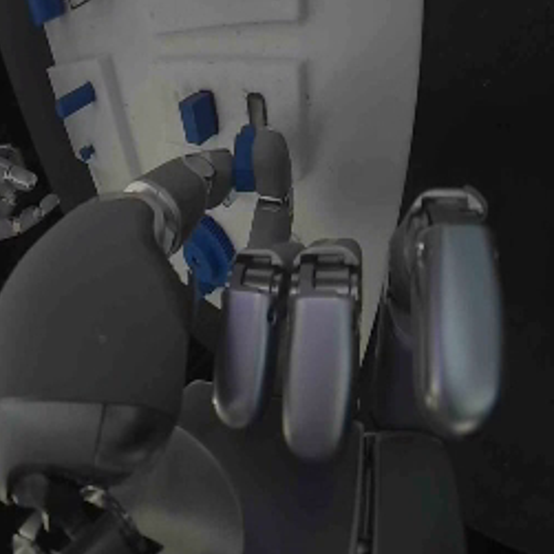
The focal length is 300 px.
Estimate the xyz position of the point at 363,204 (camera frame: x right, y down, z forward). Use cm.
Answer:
(4.6, -2.9, 15.6)

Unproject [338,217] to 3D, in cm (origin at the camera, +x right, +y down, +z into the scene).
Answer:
(3.5, -2.6, 16.9)

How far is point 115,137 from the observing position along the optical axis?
0.244 m

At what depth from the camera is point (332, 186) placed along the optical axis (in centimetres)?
16.1

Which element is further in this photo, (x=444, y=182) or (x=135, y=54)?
(x=135, y=54)

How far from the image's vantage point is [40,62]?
1.005 feet

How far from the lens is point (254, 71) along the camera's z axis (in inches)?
5.35

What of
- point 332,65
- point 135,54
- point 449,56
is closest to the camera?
point 449,56

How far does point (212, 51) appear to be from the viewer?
5.94 inches

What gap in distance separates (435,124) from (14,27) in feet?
1.993

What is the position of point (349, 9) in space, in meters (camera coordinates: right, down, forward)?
(0.035, -0.086, 0.105)

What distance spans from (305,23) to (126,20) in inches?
5.85

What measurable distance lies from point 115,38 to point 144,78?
0.041 meters

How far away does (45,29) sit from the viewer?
0.256 meters

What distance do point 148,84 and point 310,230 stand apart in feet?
0.464

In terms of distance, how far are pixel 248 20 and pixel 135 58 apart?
12.3 centimetres

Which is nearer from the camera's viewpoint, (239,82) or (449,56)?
(449,56)

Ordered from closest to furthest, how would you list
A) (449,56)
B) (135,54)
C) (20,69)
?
(449,56)
(135,54)
(20,69)

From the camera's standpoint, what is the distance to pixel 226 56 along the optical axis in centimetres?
14.5

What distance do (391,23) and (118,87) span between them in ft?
0.754

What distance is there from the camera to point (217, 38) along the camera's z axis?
0.144 meters

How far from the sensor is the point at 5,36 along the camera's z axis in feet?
1.104

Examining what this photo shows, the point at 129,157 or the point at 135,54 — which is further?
the point at 129,157
